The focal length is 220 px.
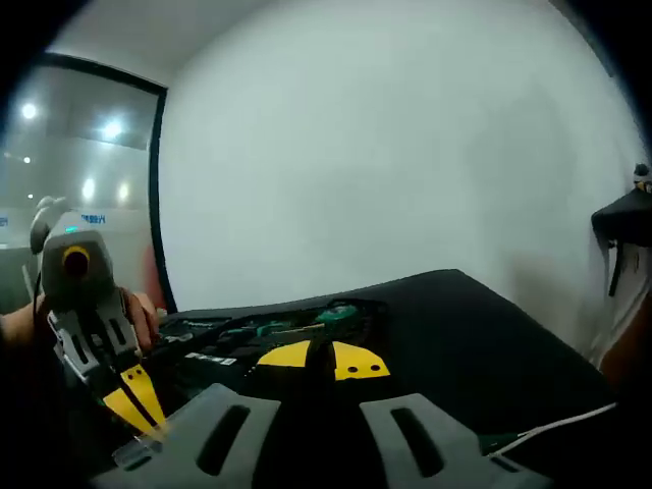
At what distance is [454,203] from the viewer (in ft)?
1.647

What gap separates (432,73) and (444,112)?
0.163 m

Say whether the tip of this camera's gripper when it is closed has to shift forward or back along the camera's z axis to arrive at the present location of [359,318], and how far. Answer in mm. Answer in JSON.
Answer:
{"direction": "forward", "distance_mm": 151}

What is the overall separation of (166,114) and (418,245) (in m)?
1.593

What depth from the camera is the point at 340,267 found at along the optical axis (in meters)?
0.627

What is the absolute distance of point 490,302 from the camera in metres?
0.214

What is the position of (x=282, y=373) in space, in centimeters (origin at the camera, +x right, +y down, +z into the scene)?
(-1.6, 5.0, 7.2)

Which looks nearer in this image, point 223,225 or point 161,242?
point 223,225

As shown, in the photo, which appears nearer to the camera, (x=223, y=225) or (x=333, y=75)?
(x=333, y=75)

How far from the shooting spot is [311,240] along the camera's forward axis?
2.142 feet

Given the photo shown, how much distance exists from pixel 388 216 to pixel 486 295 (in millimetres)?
368

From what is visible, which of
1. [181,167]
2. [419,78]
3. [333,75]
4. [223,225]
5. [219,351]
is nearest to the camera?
[219,351]

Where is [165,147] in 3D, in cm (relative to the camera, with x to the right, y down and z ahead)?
(-92.7, -57.0, 92.8)

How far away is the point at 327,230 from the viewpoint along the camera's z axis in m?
0.634

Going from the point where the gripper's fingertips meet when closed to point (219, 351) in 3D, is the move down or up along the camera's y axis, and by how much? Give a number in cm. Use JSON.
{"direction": "down", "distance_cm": 9.1}

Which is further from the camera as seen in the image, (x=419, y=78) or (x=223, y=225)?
(x=223, y=225)

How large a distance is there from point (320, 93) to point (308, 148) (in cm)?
21.7

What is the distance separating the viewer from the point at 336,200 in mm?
617

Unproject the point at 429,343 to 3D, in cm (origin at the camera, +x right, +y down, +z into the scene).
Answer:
(10.7, 10.0, 18.1)

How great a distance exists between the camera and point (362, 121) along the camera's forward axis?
572 mm

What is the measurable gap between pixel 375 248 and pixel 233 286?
0.547m

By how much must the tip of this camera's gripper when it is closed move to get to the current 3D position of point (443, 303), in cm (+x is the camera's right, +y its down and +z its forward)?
(16.9, 3.3, 15.0)

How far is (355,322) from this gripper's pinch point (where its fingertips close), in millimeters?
148

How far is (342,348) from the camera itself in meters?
0.095

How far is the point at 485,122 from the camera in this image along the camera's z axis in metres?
0.434

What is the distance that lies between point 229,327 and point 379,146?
59.0 centimetres

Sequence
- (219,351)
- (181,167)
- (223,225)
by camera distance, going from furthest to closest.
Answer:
(181,167) → (223,225) → (219,351)
